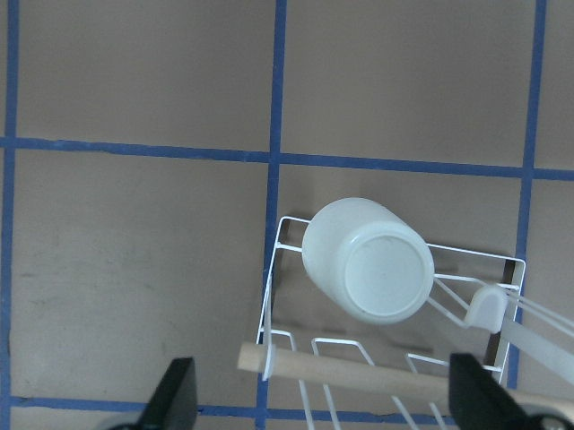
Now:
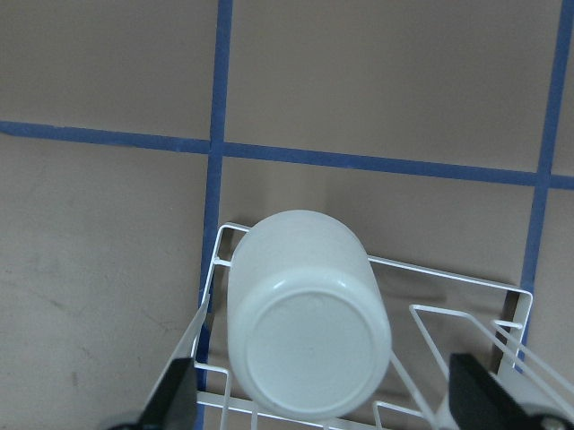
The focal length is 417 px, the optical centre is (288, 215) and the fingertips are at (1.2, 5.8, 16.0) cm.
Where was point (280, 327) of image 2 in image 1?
[363, 264]
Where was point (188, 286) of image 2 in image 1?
[255, 267]
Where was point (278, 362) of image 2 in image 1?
[363, 285]
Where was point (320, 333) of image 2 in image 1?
[390, 264]
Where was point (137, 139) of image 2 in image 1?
[213, 153]
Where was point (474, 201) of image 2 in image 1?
[476, 191]
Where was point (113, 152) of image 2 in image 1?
[193, 164]
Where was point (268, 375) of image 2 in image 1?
[358, 295]
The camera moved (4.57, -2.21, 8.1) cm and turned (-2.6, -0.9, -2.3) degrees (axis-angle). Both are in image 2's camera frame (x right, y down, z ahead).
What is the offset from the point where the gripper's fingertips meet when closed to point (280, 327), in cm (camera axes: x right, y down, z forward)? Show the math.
Same point in image 1: (363, 264)
Lens distortion: small
Corrected for the turn = (363, 264) rotated by (2.6, 0.9, 2.3) degrees = (368, 248)
Disparity in x = 368 - 280 = 88 px
Pixels from centre = 368 - 288 = 80 px
Depth = (focal length · move right - pixels from centre · move ahead) / disparity = (417 · 4.57 - 80 · 8.1) / 88 = (1905.69 - 648) / 88 = 1257.69 / 88 = 14.3 cm
Right of the camera = (x - centre x) · depth / focal length = (280 - 288) · 14.3 / 417 = -0.3 cm
Down from the camera = (y - centre y) · depth / focal length = (327 - 215) · 14.3 / 417 = 3.8 cm
Offset = (right, down, depth) - fingertips = (-0.3, 3.8, 14.3) - (1.2, 5.8, 16.0) = (-1.5, -2.0, -1.7) cm
Between the fingers? no
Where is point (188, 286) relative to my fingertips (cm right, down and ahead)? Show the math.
Same point in image 1: (255, 267)
Lens distortion: small
Corrected for the turn = (255, 267) rotated by (2.6, 0.9, 2.3) degrees = (260, 247)
Disparity in x = 260 - 188 = 72 px
Pixels from centre = 260 - 288 = -28 px
Depth = (focal length · move right - pixels from centre · move ahead) / disparity = (417 · 4.57 - (-28) · 8.1) / 72 = (1905.69 - (-226.8)) / 72 = 2132.49 / 72 = 29.6 cm
Right of the camera = (x - centre x) · depth / focal length = (188 - 288) · 29.6 / 417 = -7.1 cm
Down from the camera = (y - centre y) · depth / focal length = (286 - 215) · 29.6 / 417 = 5.0 cm
Offset = (right, down, depth) - fingertips = (-7.1, 5.0, 29.6) - (1.2, 5.8, 16.0) = (-8.3, -0.8, 13.6) cm
Between the fingers? no
